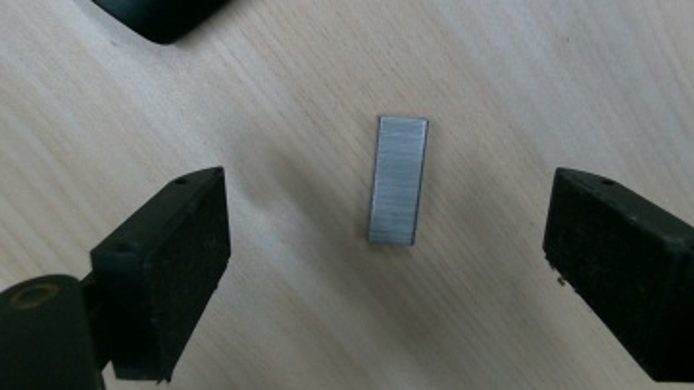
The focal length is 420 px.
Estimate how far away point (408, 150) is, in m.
0.11
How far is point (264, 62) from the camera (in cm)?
11.4
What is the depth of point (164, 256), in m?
0.07
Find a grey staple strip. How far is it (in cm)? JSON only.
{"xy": [404, 131], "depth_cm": 11.3}
